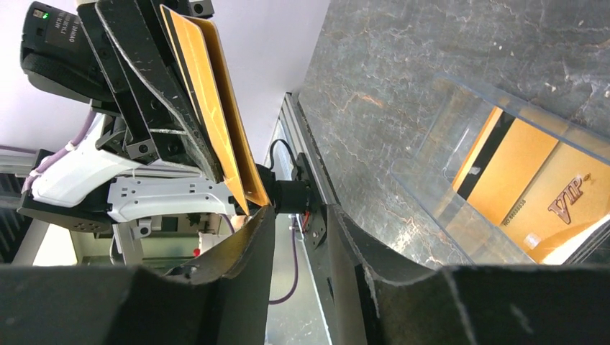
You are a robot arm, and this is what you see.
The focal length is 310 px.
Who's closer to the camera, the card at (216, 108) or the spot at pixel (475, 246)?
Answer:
That's the card at (216, 108).
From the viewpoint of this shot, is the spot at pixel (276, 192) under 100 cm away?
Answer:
Yes.
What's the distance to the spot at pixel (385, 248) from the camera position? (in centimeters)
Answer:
The depth is 9.1 cm.
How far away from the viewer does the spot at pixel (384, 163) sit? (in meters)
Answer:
0.395 m from the camera.
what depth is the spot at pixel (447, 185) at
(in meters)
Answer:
About 0.299 m.
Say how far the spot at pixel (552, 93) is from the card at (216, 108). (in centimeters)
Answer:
Best guess: 23.5 cm.
